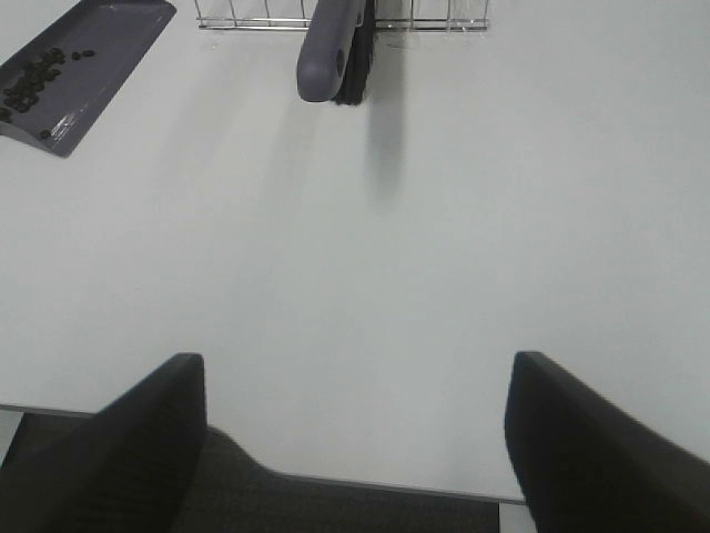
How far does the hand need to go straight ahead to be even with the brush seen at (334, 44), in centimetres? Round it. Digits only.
27

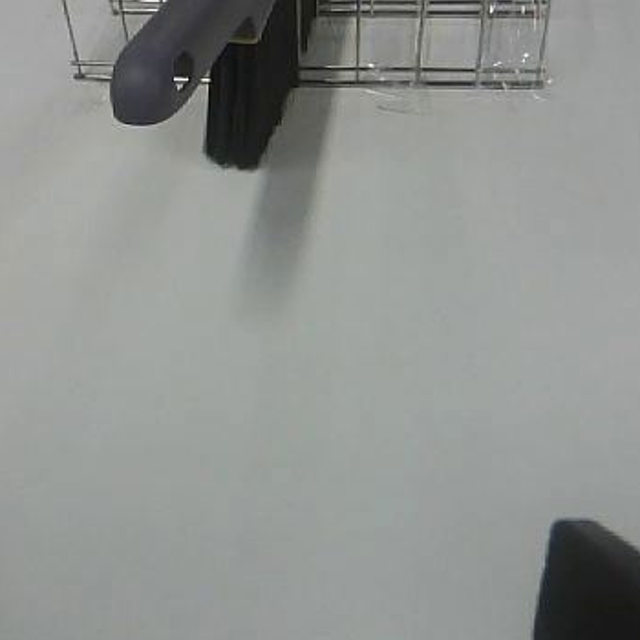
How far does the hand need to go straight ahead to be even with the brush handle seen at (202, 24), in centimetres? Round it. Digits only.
30

